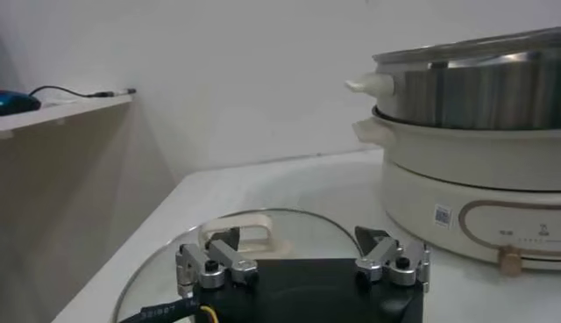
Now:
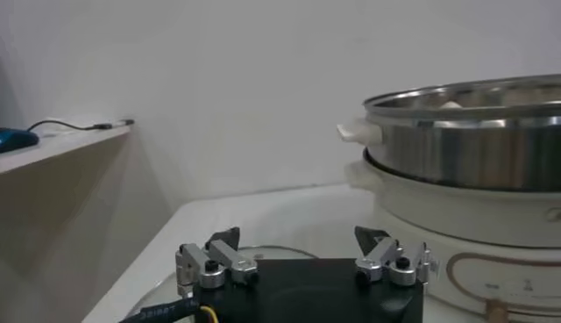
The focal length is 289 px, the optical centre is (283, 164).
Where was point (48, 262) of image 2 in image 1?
[56, 234]
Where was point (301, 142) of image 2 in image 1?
[305, 110]
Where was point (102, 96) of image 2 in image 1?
[103, 65]
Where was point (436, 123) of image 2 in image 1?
[450, 63]
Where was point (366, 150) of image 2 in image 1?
[376, 108]
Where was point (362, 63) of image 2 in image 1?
[369, 26]
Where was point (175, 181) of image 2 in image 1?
[179, 151]
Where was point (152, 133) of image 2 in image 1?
[155, 103]
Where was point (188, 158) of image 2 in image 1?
[192, 128]
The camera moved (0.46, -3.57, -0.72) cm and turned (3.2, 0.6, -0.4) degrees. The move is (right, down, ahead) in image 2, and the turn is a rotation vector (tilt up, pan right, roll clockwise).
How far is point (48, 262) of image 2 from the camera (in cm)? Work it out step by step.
Match in image 1: (56, 234)
Lens distortion: small
Without the rotation = (56, 234) rotated by (-3.2, -0.6, 0.4) degrees = (47, 250)
Shift in y = 250 - 262 = -12 px
Pixels from centre = 250 - 164 = 86 px
Depth = (focal length * move down - pixels from centre * move ahead) / shift = (289 * (-3.57) - 86 * (-0.72)) / (-12) = (-1031.73 - (-61.92)) / (-12) = -969.81 / (-12) = 80.8 cm
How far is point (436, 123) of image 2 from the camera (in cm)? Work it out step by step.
Match in image 1: (450, 63)
Lens distortion: small
Without the rotation = (450, 63) rotated by (-3.2, -0.6, 0.4) degrees = (444, 82)
Shift in y = 82 - 123 = -41 px
Pixels from centre = 82 - 164 = -82 px
Depth = (focal length * move down - pixels from centre * move ahead) / shift = (289 * (-3.57) - (-82) * (-0.72)) / (-41) = (-1031.73 - 59.04) / (-41) = -1090.77 / (-41) = 26.6 cm
